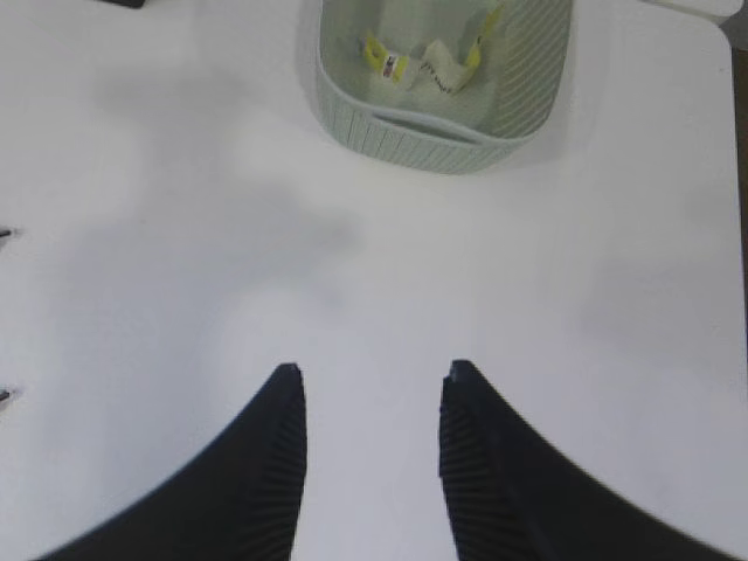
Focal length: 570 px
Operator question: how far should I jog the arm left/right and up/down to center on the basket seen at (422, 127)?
3.6 cm to the right; 0.3 cm up
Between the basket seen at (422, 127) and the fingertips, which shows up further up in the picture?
the basket seen at (422, 127)
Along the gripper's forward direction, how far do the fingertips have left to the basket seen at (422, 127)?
24.4 cm
